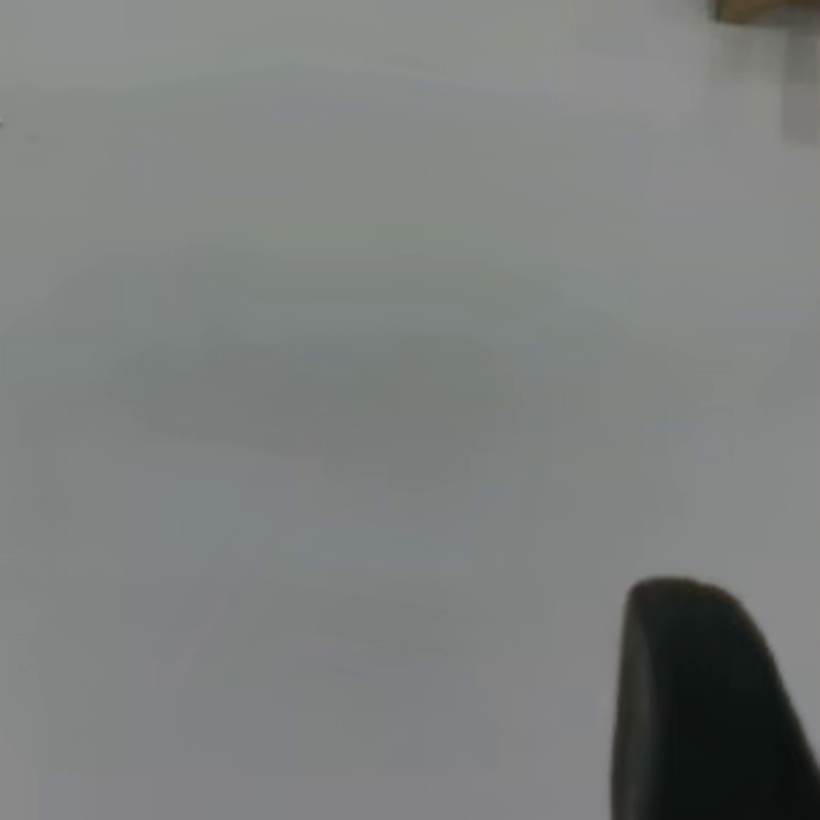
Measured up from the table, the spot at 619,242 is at 0.000 m.
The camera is 0.474 m above the table.
